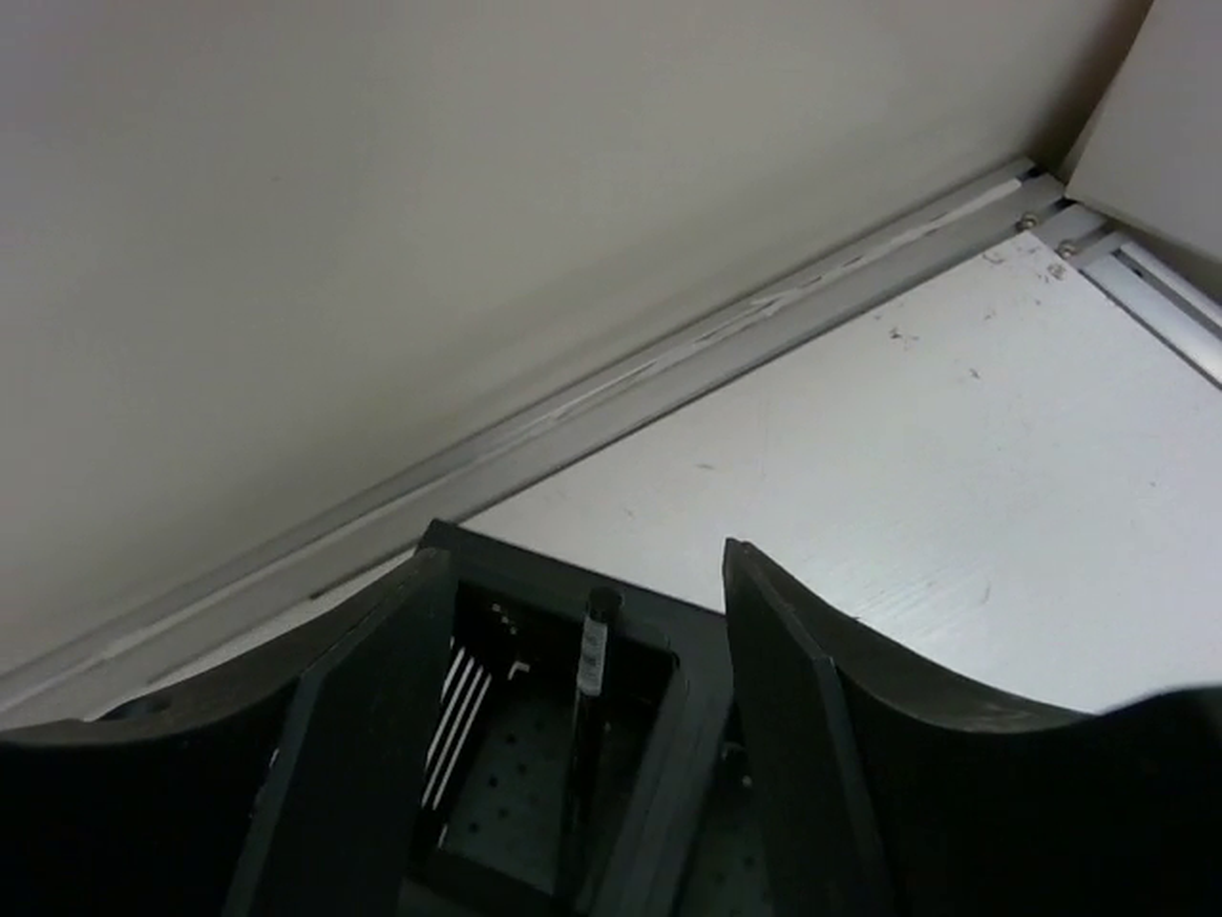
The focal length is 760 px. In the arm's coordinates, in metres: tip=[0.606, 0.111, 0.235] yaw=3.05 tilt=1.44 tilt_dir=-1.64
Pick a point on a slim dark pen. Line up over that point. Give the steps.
Slim dark pen: pixel (604, 602)
Spot straight below the gripper: (631, 682)
Gap right in the picture ≈ -0.004 m
Gap up in the picture ≈ 0.016 m
Picture right, in the arm's axes = (cos(yaw), sin(yaw)) = (cos(3.05), sin(3.05)) = (-0.996, 0.091)
Picture up, in the arm's axes = (-sin(yaw), cos(yaw)) = (-0.091, -0.996)
Move = gap right × picture right + gap up × picture up = -0.004 × (-0.996, 0.091) + 0.016 × (-0.091, -0.996) = (0.003, -0.016) m
Goal = tip + move = (0.606, 0.111) + (0.003, -0.016) = (0.609, 0.095) m
Distance to move = √(0.003² + (-0.016)²) = 0.016 m
Lined up to begin with (within 0.02 m)? 0.016 < 0.02, so yes
